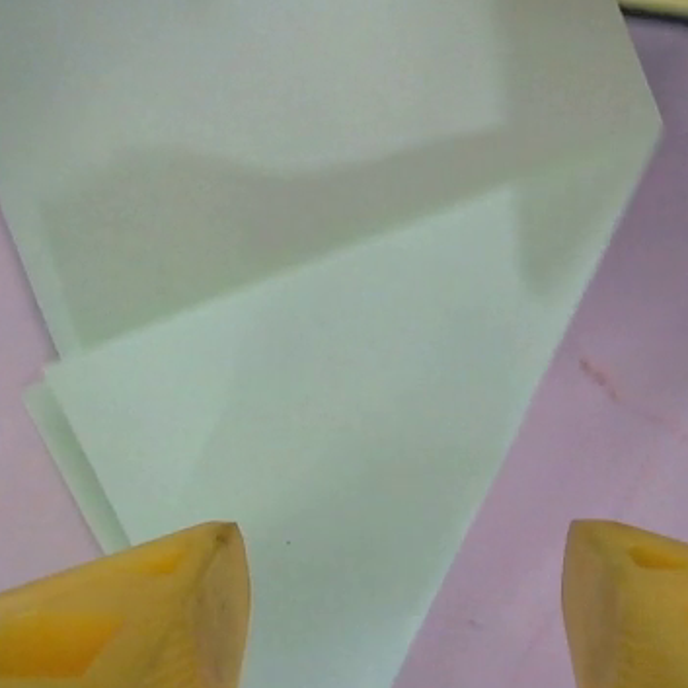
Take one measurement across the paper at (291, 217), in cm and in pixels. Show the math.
Physical size ~ 10.2 cm
Opposite edges: (38, 295), (653, 107)
Size in pixels = sqrt((653 - 38)**2 + (295 - 107)**2) = 643 px
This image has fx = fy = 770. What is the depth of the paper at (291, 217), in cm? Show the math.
Distance = focal length * physical size / size in pixels = 770 * 10.2 / 643 = 12.2 cm
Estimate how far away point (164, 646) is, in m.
0.065
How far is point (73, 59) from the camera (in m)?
0.132
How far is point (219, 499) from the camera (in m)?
0.128
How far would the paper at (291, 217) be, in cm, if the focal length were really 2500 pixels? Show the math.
Distance = focal length * physical size / size in pixels = 2500 * 10.2 / 643 = 39.7 cm
